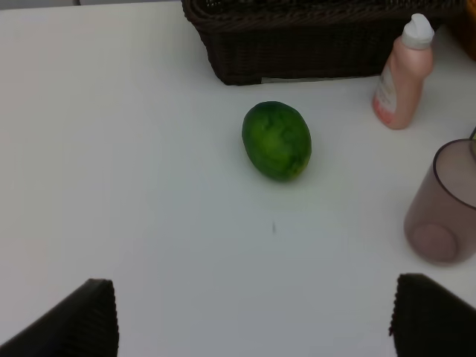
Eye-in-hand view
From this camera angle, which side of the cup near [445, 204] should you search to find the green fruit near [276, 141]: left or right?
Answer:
Left
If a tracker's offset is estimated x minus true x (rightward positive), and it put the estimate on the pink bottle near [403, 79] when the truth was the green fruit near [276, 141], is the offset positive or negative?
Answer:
Positive
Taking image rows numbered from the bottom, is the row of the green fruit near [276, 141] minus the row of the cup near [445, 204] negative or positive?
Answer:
Positive
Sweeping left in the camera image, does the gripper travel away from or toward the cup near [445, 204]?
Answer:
Away from
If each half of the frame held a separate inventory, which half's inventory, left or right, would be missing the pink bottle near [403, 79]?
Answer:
Left
